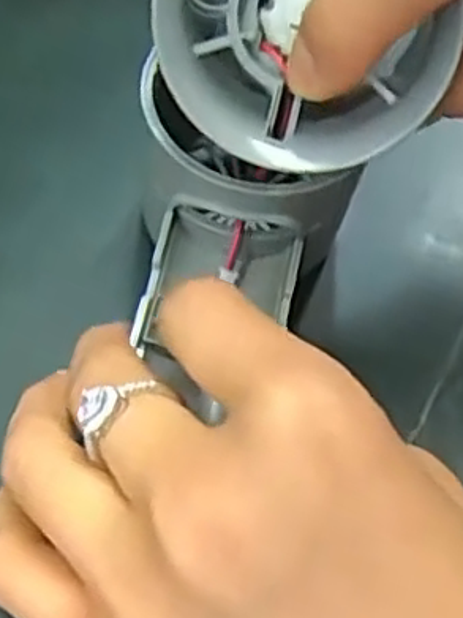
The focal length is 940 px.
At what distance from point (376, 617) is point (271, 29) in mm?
107

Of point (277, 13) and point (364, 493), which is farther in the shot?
point (277, 13)

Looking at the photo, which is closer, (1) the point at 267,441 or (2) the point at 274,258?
(1) the point at 267,441

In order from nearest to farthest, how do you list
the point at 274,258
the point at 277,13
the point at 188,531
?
the point at 188,531 → the point at 277,13 → the point at 274,258

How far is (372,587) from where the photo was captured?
14.2 cm

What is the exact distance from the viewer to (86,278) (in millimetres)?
244

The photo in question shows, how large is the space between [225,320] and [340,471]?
0.124 ft

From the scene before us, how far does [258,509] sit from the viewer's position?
0.140 m

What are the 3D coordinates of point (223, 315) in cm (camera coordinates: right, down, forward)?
(-0.1, 0.1, 16.8)

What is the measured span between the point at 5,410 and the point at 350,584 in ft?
0.381

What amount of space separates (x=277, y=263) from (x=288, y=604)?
10.2cm

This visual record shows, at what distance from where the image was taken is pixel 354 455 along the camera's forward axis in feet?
0.466

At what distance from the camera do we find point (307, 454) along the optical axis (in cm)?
14.1

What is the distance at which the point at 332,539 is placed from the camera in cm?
14.1

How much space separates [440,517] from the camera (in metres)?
0.152

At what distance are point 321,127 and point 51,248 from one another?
0.311 feet

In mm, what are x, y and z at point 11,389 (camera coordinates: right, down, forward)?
(-55, 20, 232)

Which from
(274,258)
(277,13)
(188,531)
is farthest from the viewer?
(274,258)

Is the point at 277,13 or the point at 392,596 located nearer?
the point at 392,596

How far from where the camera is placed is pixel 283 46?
179 mm

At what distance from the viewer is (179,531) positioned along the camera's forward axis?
140mm

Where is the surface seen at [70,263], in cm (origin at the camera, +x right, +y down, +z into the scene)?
(-4.3, -1.2, 24.6)
